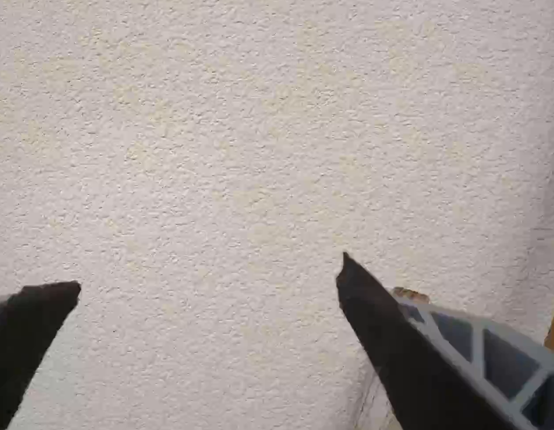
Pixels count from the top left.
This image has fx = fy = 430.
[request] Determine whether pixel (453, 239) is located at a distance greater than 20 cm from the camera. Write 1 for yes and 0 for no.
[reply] 1
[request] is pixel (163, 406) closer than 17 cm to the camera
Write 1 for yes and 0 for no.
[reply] 0
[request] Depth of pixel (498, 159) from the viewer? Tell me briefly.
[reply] It's 27.4 cm away.
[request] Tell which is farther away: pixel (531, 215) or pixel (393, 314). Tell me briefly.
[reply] Probably pixel (531, 215).
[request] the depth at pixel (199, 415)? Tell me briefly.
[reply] 31.6 cm, roughly.
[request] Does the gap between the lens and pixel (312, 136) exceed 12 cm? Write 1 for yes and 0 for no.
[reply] 1
